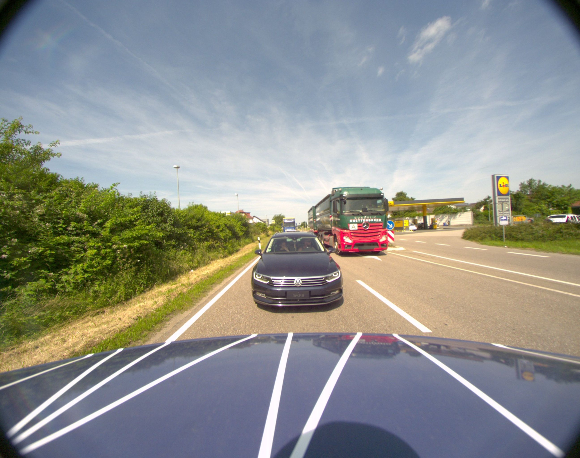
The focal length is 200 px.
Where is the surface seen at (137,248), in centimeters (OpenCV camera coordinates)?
(-535, 60, 709)

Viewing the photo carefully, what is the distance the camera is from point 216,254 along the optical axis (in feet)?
48.1

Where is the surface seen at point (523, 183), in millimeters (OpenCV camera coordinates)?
(66786, -13618, 58659)

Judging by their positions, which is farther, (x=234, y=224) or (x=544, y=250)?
(x=234, y=224)

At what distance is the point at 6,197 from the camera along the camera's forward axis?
222 inches

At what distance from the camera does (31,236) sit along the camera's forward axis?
544 centimetres

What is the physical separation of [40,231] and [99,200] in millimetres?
1875

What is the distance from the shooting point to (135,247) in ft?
23.3

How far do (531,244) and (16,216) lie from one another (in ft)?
79.9

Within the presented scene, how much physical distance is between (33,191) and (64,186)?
1.18 meters

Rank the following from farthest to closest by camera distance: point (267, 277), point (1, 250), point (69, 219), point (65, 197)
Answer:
point (65, 197) → point (69, 219) → point (1, 250) → point (267, 277)

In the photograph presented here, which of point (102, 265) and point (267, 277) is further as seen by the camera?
point (102, 265)

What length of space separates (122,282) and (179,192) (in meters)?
18.7

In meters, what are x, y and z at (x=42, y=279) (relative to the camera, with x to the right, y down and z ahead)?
(-6.35, 1.24, 5.20)

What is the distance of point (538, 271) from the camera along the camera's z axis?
22.4ft

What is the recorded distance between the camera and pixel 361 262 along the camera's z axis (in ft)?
30.8

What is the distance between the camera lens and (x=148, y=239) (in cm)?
803

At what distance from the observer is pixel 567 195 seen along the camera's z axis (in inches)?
2428

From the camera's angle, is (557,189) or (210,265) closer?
(210,265)

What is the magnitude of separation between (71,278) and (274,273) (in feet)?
19.3

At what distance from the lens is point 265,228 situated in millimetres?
44870

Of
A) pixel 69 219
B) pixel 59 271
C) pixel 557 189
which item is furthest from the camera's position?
pixel 557 189

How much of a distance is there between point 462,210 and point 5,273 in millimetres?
67734
